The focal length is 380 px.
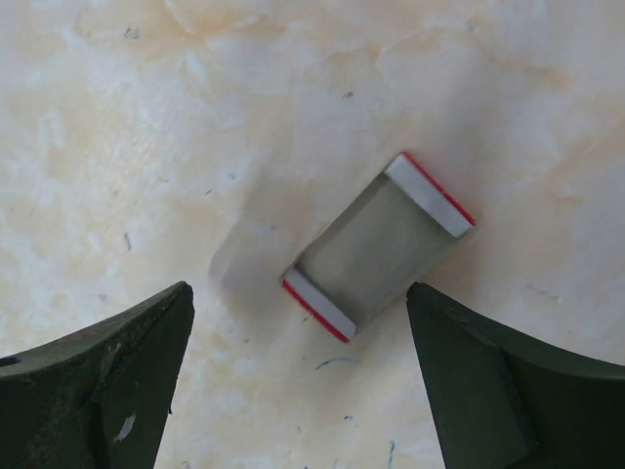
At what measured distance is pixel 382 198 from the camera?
14.6 cm

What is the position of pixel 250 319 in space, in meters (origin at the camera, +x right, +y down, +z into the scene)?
(-0.027, 0.035, 0.165)

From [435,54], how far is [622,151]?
7.3 centimetres

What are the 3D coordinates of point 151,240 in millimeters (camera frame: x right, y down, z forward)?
(-69, 1, 163)

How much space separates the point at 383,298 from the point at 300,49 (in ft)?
0.33

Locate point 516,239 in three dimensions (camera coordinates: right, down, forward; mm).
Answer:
(76, 1, 143)

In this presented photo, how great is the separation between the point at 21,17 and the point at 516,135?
7.66 inches

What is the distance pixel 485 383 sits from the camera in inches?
3.41

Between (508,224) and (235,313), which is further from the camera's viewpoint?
(235,313)

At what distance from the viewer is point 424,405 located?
0.16 metres

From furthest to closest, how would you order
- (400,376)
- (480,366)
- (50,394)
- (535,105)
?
(400,376) → (535,105) → (480,366) → (50,394)

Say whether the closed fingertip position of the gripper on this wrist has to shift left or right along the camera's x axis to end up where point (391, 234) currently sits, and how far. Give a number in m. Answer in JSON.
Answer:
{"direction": "right", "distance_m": 0.034}

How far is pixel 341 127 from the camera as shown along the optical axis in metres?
0.14

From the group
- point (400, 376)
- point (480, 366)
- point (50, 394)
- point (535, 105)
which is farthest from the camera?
point (400, 376)

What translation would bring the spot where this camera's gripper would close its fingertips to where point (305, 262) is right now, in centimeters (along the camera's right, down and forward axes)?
(0.1, -1.0, 0.7)

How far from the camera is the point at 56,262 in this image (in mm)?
172

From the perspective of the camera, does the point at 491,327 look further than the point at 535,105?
No

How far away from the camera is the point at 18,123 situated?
0.525ft

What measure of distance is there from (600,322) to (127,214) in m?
0.20

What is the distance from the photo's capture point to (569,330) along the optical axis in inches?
5.80

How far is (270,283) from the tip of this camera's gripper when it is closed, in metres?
0.02

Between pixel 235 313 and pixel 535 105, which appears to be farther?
pixel 235 313

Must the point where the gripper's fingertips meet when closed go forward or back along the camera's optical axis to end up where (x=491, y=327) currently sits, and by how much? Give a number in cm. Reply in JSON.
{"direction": "back", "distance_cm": 5.2}

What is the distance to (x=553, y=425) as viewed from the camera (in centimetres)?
6.4

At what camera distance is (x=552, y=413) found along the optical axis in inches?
2.51

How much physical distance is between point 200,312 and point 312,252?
0.06 m

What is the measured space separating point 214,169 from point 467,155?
0.317 ft
